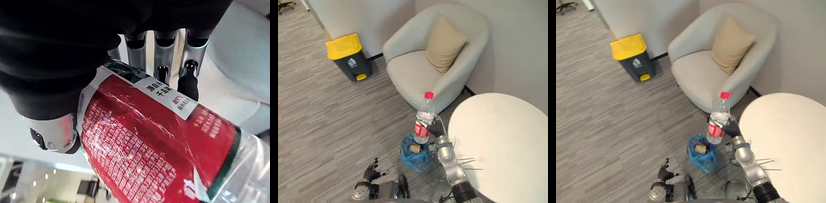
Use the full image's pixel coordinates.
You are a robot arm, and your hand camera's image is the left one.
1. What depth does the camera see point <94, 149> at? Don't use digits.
eight centimetres
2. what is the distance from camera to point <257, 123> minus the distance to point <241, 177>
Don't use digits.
thirty-seven centimetres
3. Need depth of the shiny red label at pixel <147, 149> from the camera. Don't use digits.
seven centimetres
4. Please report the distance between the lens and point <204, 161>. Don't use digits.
six centimetres
